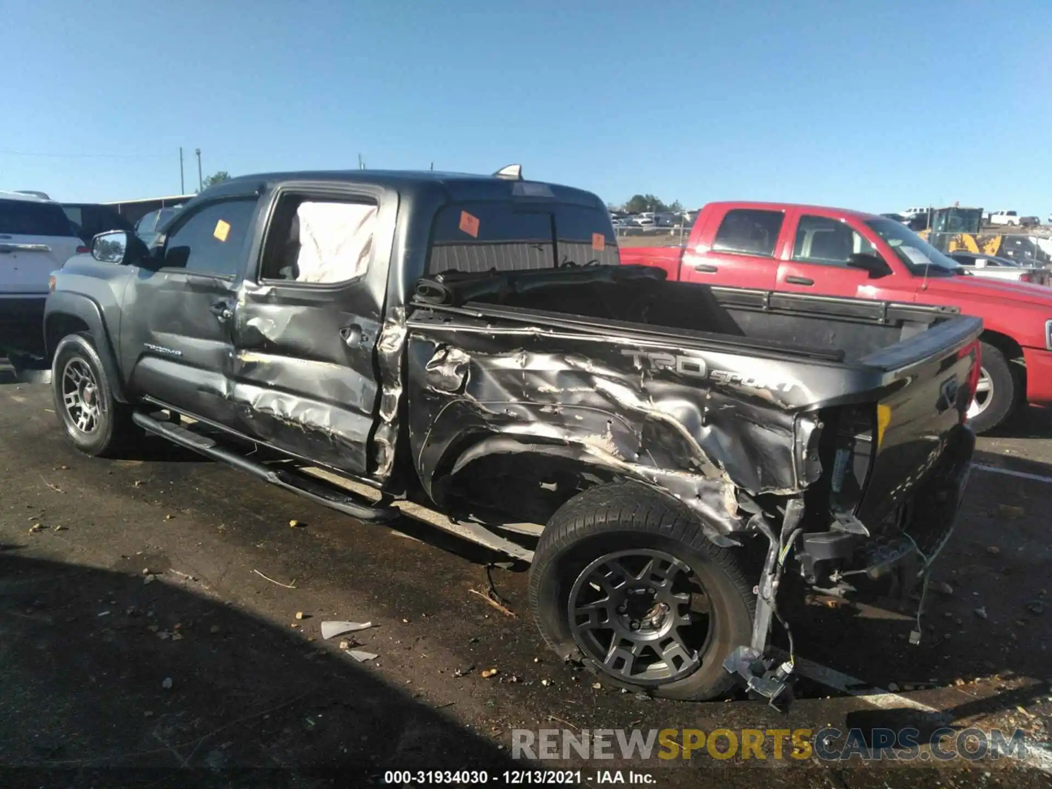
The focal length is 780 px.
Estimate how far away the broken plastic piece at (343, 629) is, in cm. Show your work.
Opposite edges: (320, 630), (371, 627)
True size ≈ 23.4 cm
Apparent size = sqrt((371 - 320)^2 + (630 - 627)^2) = 51 px
Depth = focal length * true size / apparent size = 780 * 23.4 / 51 = 357.9 cm
